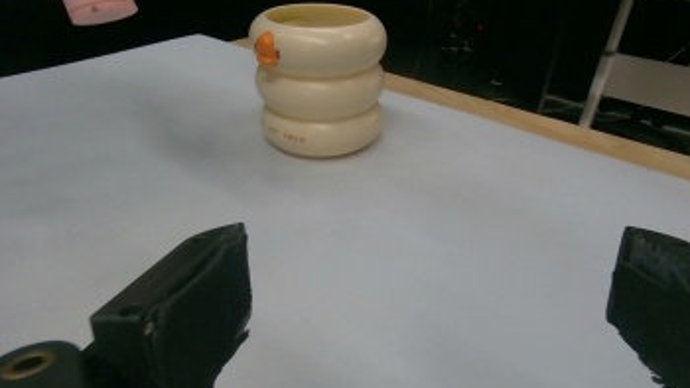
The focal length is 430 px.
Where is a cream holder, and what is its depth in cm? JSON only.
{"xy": [320, 42], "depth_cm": 28.9}
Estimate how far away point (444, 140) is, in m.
0.381
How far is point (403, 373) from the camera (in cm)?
19.6
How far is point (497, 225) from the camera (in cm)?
28.7
